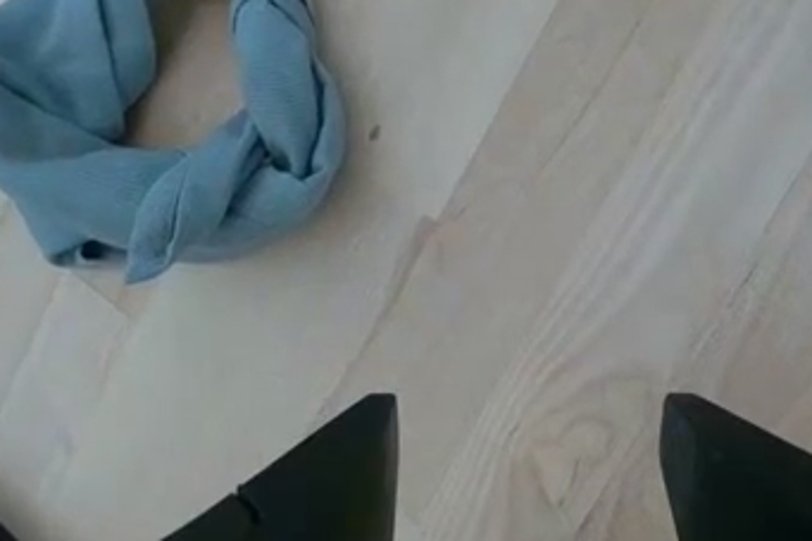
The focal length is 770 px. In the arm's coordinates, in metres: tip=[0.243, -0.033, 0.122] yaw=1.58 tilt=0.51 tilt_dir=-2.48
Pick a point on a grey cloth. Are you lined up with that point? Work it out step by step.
Grey cloth: pixel (48, 63)
Spot straight below the gripper: (641, 382)
Offset right in the picture ~ -0.219 m
Offset up in the picture ~ 0.120 m
Picture right, in the arm's axes = (cos(yaw), sin(yaw)) = (cos(1.58), sin(1.58)) = (-0.009, 1.000)
Picture up, in the arm's axes = (-sin(yaw), cos(yaw)) = (-1.000, -0.009)
Move = offset right * picture right + offset up * picture up = -0.219 * (-0.009, 1.000) + 0.120 * (-1.000, -0.009) = (-0.118, -0.220) m
New position = tip + move = (0.243, -0.033) + (-0.118, -0.220) = (0.125, -0.253) m
Length of the move = sqrt((-0.118)**2 + (-0.220)**2) = 0.250 m
Lined up (within 0.02 m)? 0.250 >= 0.02, so no
